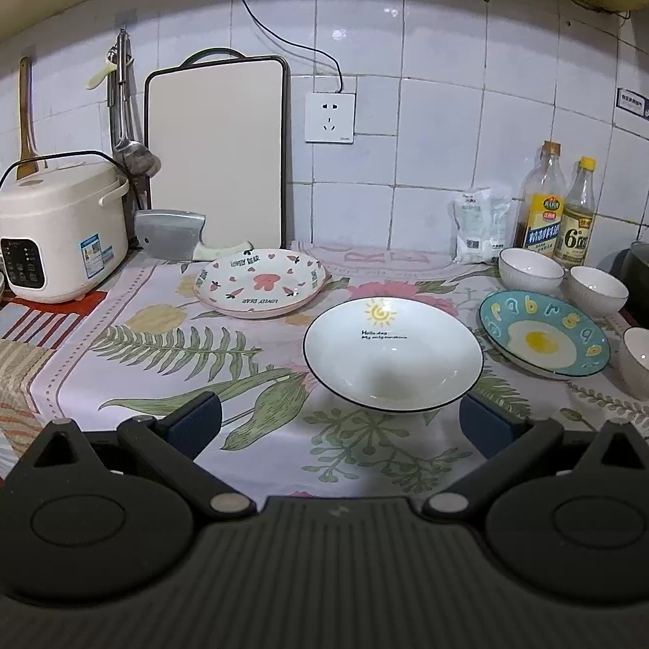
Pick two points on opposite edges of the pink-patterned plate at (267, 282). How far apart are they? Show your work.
Real size ≈ 19.7 cm
Edges: (194, 284), (323, 284)
Size in the image = 323 - 194 = 129 px
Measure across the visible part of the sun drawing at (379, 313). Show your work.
Real size ≈ 4.3 cm
Edges: (368, 302), (391, 324)
Size in the image = √((391 - 368)² + (324 - 302)²) = 32 px
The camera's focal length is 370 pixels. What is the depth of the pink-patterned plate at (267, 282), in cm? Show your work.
Distance from the camera = focal length · real size / size in the image = 370 · 19.7 / 129 = 56.5 cm
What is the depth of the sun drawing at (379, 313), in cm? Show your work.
Distance from the camera = focal length · real size / size in the image = 370 · 4.3 / 32 = 49.7 cm
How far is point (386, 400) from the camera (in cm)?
38.1
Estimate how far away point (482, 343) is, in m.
0.472
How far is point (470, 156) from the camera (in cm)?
62.3
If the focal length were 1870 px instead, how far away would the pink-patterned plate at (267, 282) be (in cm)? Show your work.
Distance from the camera = focal length · real size / size in the image = 1870 · 19.7 / 129 = 285.6 cm
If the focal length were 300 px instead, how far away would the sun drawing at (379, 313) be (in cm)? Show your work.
Distance from the camera = focal length · real size / size in the image = 300 · 4.3 / 32 = 40.3 cm
